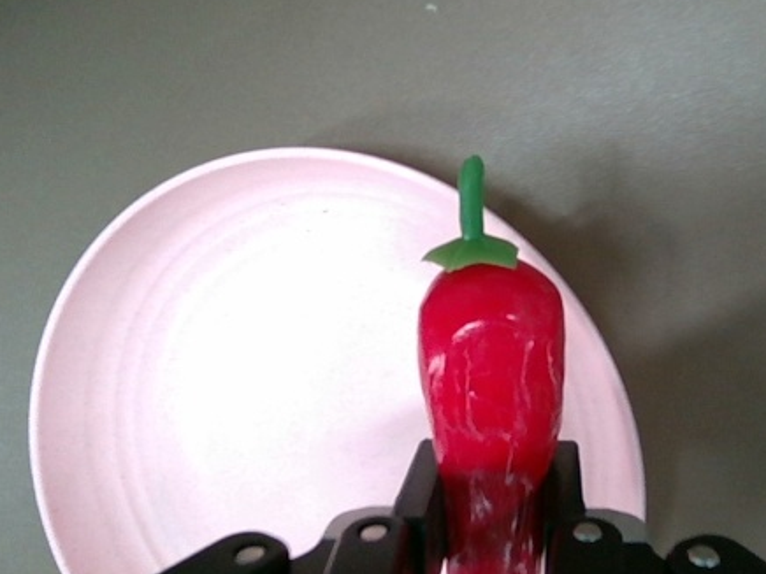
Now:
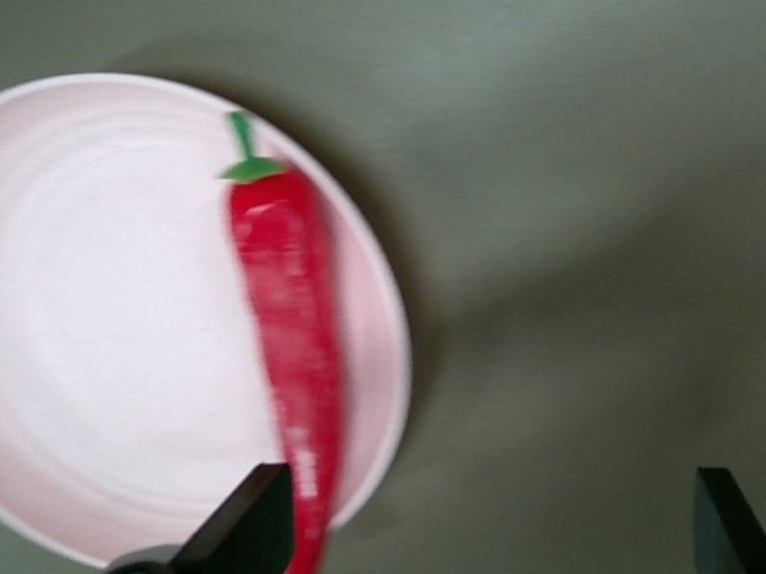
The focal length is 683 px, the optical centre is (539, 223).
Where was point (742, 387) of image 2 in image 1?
out of view
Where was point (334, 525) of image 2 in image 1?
out of view
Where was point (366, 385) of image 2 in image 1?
hidden
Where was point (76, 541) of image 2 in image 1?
out of view
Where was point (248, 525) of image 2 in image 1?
on the gripper
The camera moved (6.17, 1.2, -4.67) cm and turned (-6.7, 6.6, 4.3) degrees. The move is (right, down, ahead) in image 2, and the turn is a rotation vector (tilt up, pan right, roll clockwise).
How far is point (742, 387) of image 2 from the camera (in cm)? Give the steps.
Same point in image 1: out of view, so can't triangulate
Depth by eye ≈ 26.5 cm
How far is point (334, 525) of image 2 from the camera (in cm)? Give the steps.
Same point in image 1: out of view, so can't triangulate
Depth by eye ≈ 26.3 cm
